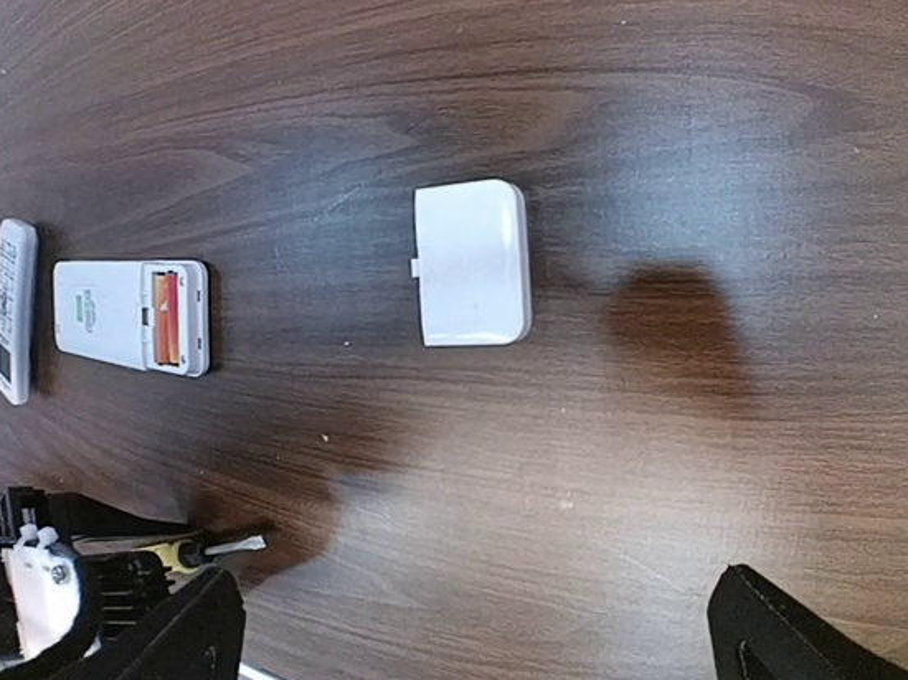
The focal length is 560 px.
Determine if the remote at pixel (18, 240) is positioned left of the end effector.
yes
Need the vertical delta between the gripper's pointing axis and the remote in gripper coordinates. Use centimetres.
up 1.5 cm
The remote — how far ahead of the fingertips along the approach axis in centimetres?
22.3 cm
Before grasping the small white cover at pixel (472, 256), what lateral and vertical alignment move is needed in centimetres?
left 0.1 cm, up 3.0 cm
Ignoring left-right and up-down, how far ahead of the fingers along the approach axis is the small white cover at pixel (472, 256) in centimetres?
11.3 cm
